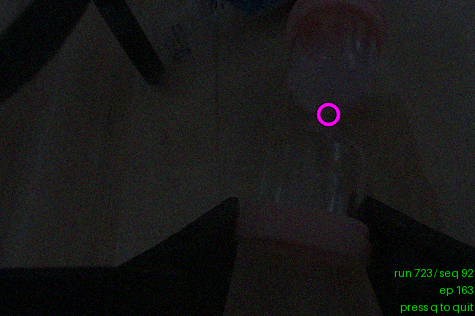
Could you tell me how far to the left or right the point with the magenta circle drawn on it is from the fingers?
12 millimetres to the right.
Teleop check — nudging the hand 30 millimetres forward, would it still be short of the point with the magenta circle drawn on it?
No.
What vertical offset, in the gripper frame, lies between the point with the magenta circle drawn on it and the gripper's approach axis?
34 millimetres up.
